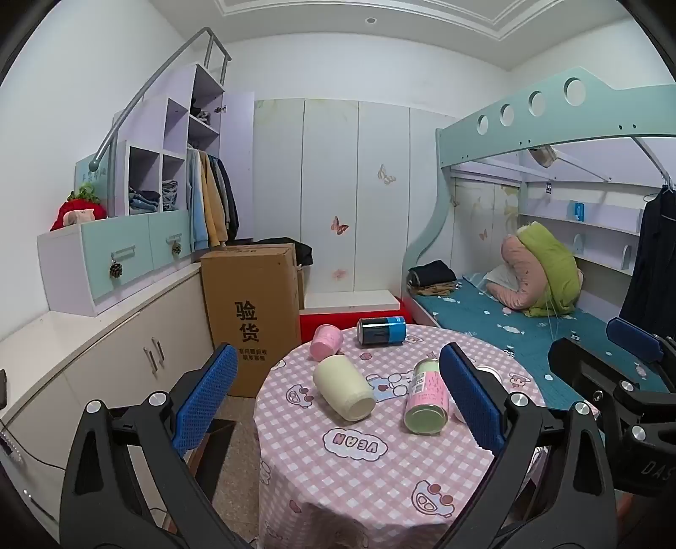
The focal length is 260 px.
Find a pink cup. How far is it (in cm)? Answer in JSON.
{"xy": [325, 342], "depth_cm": 53.5}
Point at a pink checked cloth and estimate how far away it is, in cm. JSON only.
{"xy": [338, 477], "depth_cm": 26.1}
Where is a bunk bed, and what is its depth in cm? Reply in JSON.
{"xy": [528, 321], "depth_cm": 121.6}
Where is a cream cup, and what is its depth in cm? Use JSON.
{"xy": [343, 393], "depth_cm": 36.2}
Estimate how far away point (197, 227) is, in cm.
117.8
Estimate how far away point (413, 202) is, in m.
1.840
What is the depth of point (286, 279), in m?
1.162
